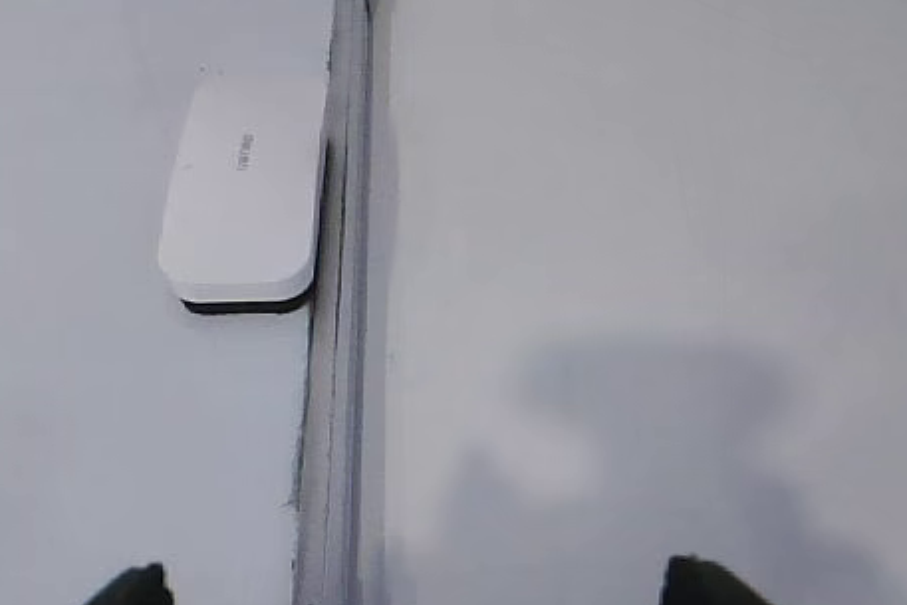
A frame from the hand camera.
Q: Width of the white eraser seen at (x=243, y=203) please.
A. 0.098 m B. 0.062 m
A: B
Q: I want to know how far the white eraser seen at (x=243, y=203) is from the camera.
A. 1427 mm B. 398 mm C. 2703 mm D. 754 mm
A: B
